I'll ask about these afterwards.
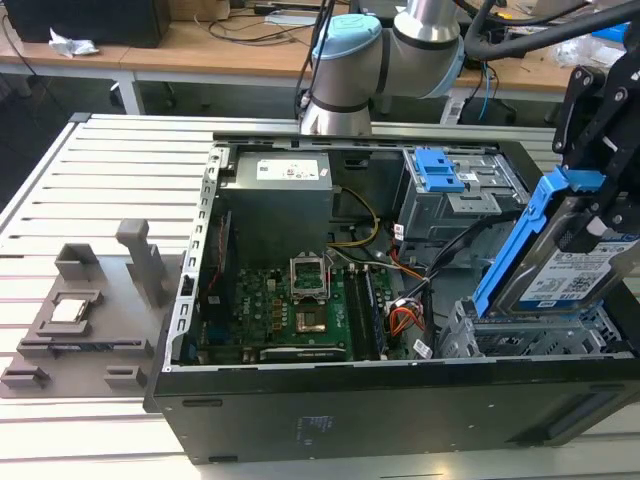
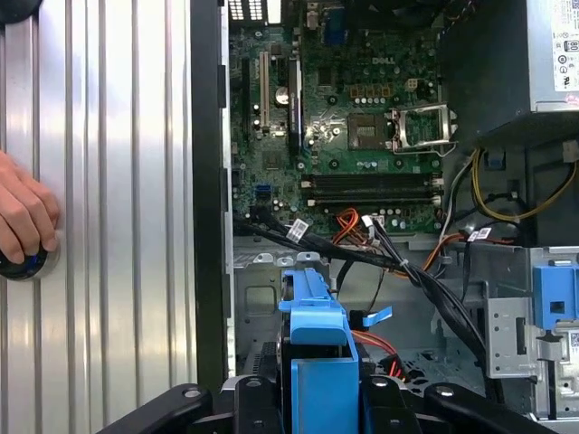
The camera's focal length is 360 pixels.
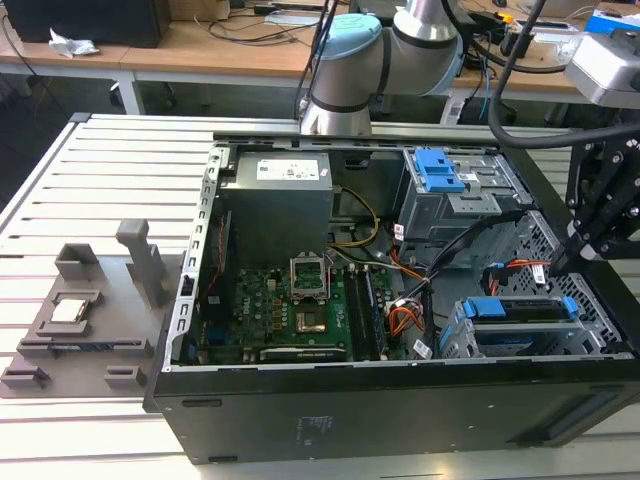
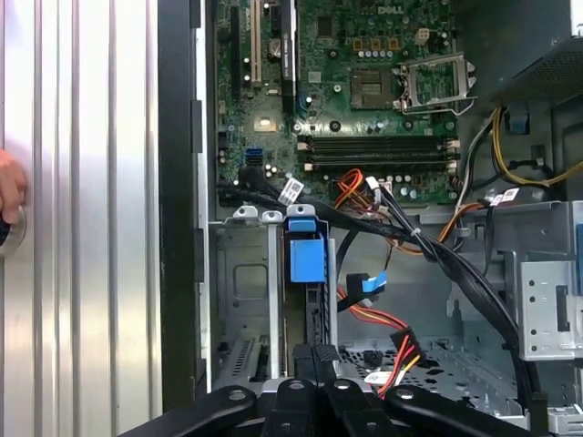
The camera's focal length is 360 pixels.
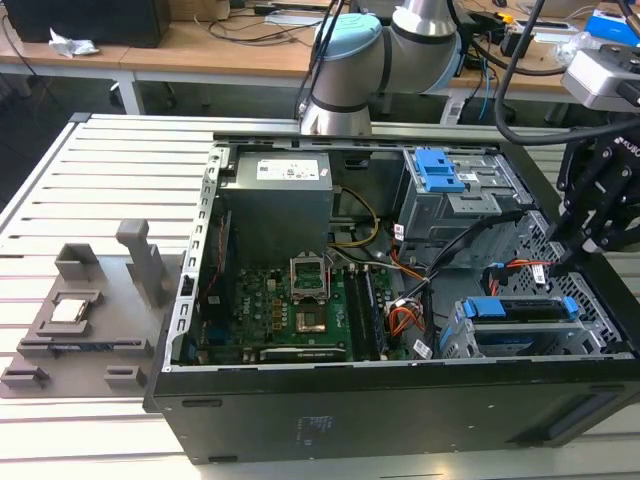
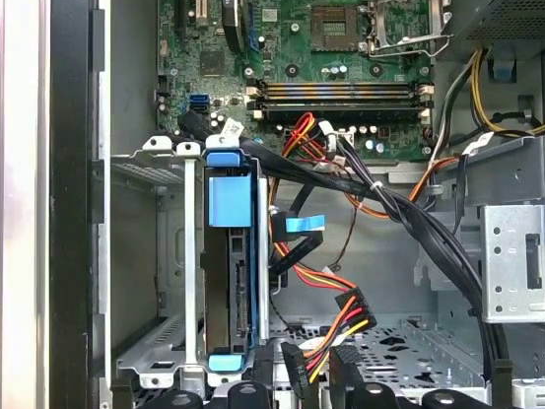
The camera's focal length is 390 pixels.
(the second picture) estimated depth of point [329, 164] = 0.41 meters
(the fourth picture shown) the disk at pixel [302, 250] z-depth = 0.22 meters
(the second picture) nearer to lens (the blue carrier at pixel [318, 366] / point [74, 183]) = The blue carrier at pixel [318, 366]
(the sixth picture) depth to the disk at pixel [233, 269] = 0.21 meters
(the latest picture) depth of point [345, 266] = 0.36 meters
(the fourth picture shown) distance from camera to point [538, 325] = 0.22 meters
